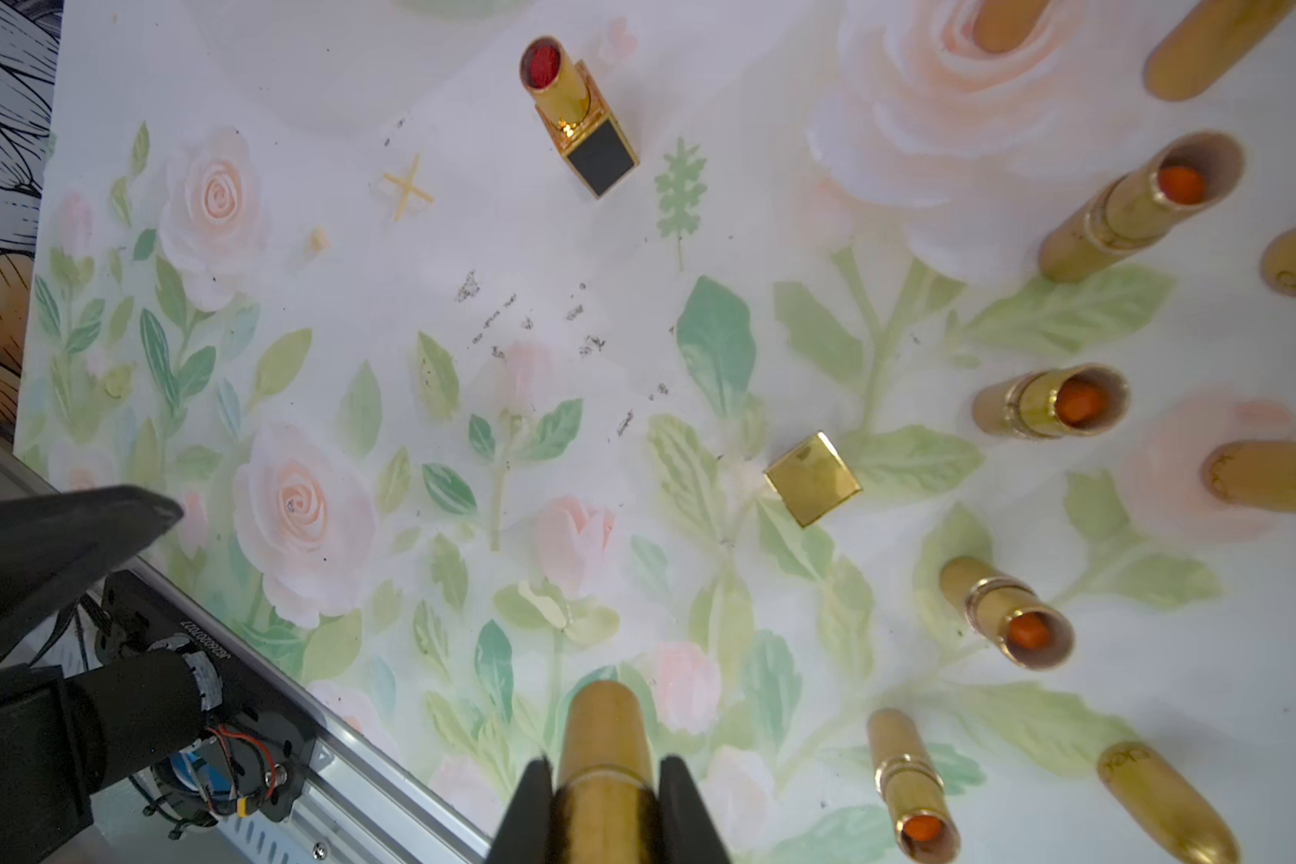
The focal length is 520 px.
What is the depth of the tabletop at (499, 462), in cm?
29.5
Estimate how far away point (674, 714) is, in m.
0.232
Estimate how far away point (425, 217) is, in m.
0.257
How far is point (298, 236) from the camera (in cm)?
28.5
